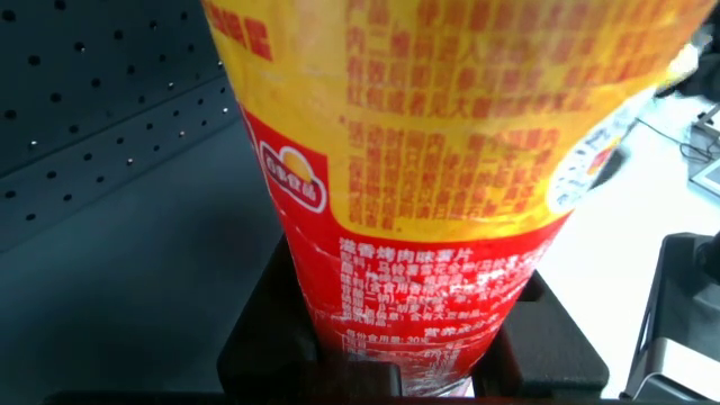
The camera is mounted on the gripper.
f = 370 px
Q: Which sits closer to the camera, point (x=17, y=254) or point (x=698, y=262), in this frame?
A: Point (x=17, y=254).
Q: depth of the point @ (x=124, y=248)
A: Roughly 25.1 centimetres.
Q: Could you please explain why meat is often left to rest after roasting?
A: Resting lets the juices settle back through the meat, so less of them run out when it is carved.
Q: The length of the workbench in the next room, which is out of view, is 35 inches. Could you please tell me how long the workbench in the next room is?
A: The workbench in the next room is 35 inches long.
Q: How far does the point @ (x=101, y=78) lie from the point of view of this shot?
A: Roughly 23.2 centimetres.
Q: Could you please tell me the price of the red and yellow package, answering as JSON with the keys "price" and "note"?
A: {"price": null, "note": "The price can't be determined from the photo."}
Q: Depth comparison between point (x=89, y=134) and point (x=117, y=365): which is farther?
A: Point (x=89, y=134).
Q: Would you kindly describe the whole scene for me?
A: A shiny package with printed Chinese text is held up close to the camera, between the dark jaws of a gripper. On the left is a dark grey surface with rows of small round holes. On the right is a bright white surface with some dark and grey objects and a thin cable.
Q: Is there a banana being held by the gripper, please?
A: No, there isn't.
